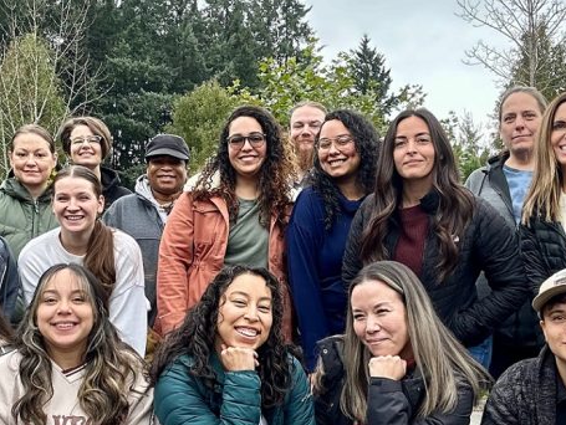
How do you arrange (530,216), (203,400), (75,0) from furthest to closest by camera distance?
(75,0), (530,216), (203,400)

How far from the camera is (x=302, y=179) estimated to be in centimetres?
566

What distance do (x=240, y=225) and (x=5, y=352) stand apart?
5.77 ft

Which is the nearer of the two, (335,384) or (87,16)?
(335,384)

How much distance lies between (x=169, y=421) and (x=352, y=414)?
31.6 inches

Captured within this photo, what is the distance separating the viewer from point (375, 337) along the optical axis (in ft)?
12.5

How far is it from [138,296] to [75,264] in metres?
0.84

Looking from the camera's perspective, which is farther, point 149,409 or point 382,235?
point 382,235

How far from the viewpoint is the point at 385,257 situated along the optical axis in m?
4.67

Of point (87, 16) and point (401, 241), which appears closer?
point (401, 241)

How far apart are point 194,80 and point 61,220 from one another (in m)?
34.6

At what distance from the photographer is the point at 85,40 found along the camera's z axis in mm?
33767

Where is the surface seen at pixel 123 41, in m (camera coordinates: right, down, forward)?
(-6.52, -6.94, 36.68)

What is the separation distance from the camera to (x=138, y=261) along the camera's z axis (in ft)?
16.0

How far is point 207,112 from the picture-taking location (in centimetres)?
2681

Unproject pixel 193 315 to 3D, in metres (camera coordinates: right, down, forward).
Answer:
(-0.39, 0.45, 3.83)

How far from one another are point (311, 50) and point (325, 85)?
1.58m

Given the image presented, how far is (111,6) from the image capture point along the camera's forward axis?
3782cm

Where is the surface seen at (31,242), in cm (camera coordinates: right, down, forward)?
(-139, 17, 488)

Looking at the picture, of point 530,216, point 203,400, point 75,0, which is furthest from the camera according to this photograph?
point 75,0

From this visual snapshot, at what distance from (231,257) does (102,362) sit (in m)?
1.50

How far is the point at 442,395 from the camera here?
3.71 metres

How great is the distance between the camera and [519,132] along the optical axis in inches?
217
